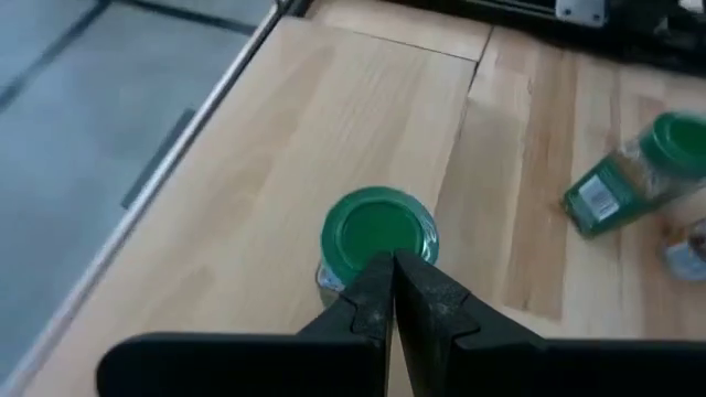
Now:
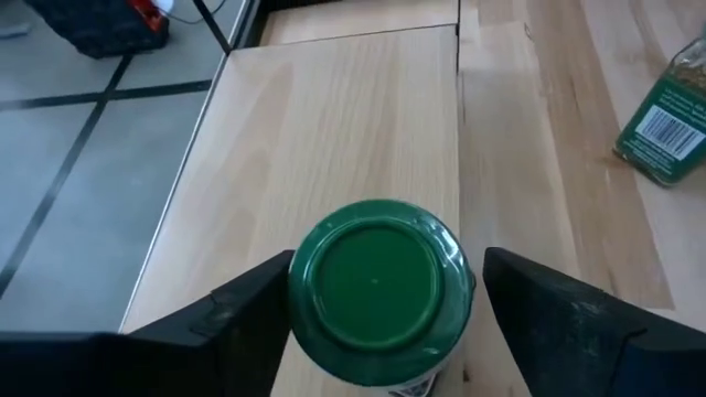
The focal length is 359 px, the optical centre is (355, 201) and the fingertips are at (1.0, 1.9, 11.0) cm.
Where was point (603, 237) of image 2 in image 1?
[531, 261]
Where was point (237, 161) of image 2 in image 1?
[267, 115]
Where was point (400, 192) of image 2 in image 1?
[396, 180]
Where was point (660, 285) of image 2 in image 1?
[557, 303]
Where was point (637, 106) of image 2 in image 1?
[585, 171]
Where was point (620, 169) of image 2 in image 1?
[559, 216]
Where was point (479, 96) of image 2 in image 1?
[475, 124]
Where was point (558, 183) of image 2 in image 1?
[512, 213]
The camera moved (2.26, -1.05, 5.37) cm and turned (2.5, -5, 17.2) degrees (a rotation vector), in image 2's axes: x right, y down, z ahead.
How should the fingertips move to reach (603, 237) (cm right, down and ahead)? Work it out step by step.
Match in image 1: (531, 261)
Lens distortion: small, but the parallax is too slight for a reliable depth
Depth by eye ≈ 22.5 cm
Right of the camera ≈ 15.8 cm
Down from the camera ≈ 2.3 cm
Offset = (right, down, depth) − fingertips = (15.8, 2.3, 22.5) − (1.0, 1.9, 11.0) = (14.8, 0.4, 11.5) cm
Is that point where the fingertips would close? no
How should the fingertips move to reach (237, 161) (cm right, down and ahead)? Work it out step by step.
Match in image 1: (267, 115)
Lens distortion: small
Without the rotation = (267, 115) rotated by (-2.5, 5, -17.2) degrees = (281, 157)
Parallax in x = 281 − 237 = 44 px
Pixels from centre = 281 − 355 = -74 px
Depth = (focal length × move right − pixels from centre × move ahead) / parallax = (359 × 2.26 − (-74) × 5.37) / 44 = (811.34 − (-397.38)) / 44 = 1208.72 / 44 = 27.5 cm
Right of the camera = (x − centre x) × depth / focal length = (237 − 355) × 27.5 / 359 = -9.0 cm
Down from the camera = (y − centre y) × depth / focal length = (161 − 201) × 27.5 / 359 = -3.1 cm
Offset = (right, down, depth) − fingertips = (-9.0, -3.1, 27.5) − (1.0, 1.9, 11.0) = (-10.0, -5.0, 16.5) cm
Is that point where the fingertips would close? no
